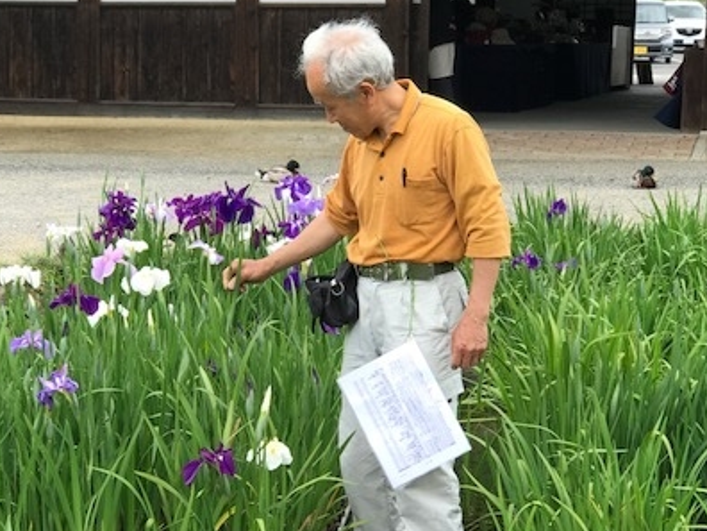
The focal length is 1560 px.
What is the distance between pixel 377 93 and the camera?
2815 millimetres

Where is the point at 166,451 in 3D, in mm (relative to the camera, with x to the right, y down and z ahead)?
(-341, 339, 2828)

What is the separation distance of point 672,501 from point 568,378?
45 centimetres

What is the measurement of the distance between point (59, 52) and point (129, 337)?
10061 mm

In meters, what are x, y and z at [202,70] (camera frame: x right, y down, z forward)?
(-1.23, -1.59, 12.76)

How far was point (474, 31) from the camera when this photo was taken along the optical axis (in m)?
15.6

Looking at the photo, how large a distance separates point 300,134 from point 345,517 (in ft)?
29.3

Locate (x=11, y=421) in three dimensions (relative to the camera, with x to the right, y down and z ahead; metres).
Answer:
(-0.64, 0.29, 2.90)

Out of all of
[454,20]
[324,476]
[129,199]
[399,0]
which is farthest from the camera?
[454,20]

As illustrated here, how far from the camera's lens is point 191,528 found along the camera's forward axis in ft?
9.00

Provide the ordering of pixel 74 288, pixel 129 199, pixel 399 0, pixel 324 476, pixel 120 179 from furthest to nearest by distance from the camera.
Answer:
pixel 399 0
pixel 120 179
pixel 129 199
pixel 74 288
pixel 324 476

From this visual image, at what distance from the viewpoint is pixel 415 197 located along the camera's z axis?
112 inches

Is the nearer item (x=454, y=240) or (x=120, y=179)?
(x=454, y=240)

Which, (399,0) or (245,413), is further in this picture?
(399,0)

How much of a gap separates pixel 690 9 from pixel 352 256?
1449 inches

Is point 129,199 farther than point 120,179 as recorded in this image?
No

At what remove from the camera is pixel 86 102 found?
13.0 m

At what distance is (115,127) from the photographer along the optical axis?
12.4 m

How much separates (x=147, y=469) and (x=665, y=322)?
1411 mm

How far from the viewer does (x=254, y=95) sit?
12.7 metres

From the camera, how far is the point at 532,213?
5.13 meters

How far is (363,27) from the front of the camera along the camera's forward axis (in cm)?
286

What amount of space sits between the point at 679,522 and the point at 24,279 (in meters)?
1.78
